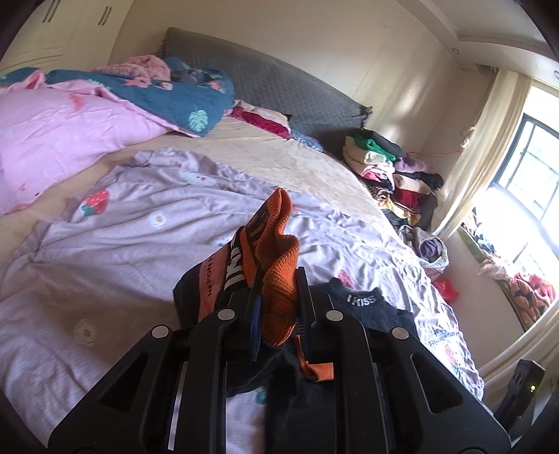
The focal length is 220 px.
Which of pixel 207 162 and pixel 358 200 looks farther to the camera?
pixel 358 200

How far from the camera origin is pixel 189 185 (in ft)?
1.476

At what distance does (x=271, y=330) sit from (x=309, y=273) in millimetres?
344

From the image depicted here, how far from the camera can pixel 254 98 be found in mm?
1570

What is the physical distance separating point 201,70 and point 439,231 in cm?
242.6

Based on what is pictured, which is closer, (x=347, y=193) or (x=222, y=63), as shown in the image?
(x=347, y=193)

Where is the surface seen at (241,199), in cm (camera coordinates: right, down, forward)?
(-9.1, -6.0, 51.9)

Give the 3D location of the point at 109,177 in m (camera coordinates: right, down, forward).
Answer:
(-0.386, -0.107, 0.370)

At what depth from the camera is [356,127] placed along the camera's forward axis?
1.769m

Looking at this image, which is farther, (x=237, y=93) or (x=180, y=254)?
(x=237, y=93)

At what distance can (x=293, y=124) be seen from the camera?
171.1 cm

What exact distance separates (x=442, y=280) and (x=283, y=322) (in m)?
1.982

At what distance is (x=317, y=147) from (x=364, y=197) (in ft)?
2.372

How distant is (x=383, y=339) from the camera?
64mm

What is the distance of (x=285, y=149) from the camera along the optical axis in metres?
1.215

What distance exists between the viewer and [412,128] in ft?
6.338

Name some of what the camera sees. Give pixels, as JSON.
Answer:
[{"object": "pink duvet", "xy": [63, 129]}, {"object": "window", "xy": [524, 167]}]

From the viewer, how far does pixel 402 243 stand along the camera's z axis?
81.3 centimetres
